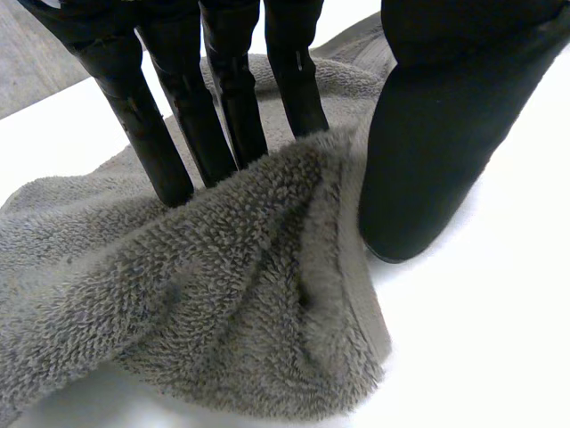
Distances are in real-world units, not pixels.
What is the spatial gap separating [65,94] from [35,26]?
10.8 centimetres

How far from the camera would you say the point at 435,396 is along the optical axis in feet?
0.50

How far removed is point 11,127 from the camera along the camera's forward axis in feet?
1.76

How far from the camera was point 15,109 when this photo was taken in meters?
0.57

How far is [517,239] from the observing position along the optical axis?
19.5cm

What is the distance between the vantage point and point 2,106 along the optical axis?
56.4 cm

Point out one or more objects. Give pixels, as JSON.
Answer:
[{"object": "towel", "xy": [223, 304]}]

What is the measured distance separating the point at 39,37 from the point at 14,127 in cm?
16.3

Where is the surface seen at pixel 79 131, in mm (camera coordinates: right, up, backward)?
(-284, 117, -477)

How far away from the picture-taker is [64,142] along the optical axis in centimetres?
46.5

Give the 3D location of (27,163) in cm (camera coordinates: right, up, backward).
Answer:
(-33.1, 6.8, -44.3)

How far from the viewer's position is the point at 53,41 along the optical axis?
587 mm

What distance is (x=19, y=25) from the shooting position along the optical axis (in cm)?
54.9
